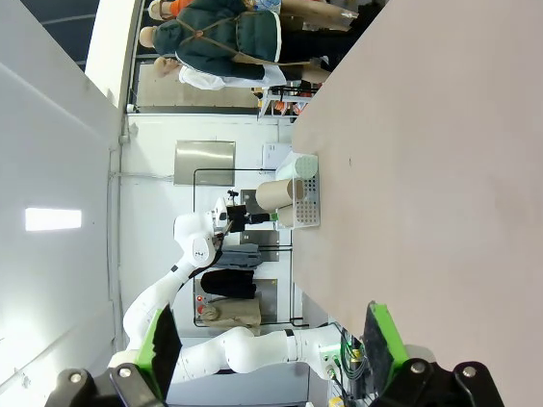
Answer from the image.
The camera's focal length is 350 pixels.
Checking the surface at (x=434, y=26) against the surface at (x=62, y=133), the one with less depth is the surface at (x=434, y=26).
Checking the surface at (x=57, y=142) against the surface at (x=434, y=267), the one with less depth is the surface at (x=434, y=267).
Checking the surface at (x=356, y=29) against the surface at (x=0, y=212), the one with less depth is the surface at (x=0, y=212).
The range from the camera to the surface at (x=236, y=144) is 424 cm.
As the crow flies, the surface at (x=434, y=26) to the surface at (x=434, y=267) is 31 cm.
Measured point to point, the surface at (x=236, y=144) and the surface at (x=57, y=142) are 224 cm apart.
